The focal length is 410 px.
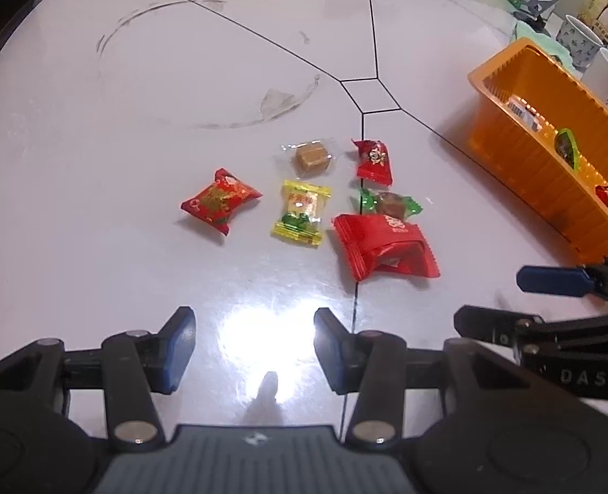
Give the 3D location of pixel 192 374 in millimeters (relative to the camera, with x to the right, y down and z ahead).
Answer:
(-60, 71, 210)

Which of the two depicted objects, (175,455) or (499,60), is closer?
(175,455)

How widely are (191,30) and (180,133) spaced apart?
15.0 cm

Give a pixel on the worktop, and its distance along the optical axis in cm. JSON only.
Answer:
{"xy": [169, 52], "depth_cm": 33.2}

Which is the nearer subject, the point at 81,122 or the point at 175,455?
the point at 175,455

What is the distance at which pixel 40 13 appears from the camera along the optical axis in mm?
335

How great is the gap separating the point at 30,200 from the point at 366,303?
0.779 ft

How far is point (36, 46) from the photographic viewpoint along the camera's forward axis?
1.004ft

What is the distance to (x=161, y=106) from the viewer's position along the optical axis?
29.7 centimetres

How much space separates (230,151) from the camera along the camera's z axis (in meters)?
0.289

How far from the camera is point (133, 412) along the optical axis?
0.214ft

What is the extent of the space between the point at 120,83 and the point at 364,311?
268mm

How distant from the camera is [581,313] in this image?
295 millimetres

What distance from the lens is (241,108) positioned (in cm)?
31.3

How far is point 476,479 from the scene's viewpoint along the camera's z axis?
0.050m

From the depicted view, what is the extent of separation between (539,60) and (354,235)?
36.0 cm

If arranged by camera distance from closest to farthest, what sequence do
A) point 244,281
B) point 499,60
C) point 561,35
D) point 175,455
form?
point 175,455 < point 244,281 < point 499,60 < point 561,35

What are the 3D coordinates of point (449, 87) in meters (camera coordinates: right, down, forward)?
(0.164, -0.170, 0.403)
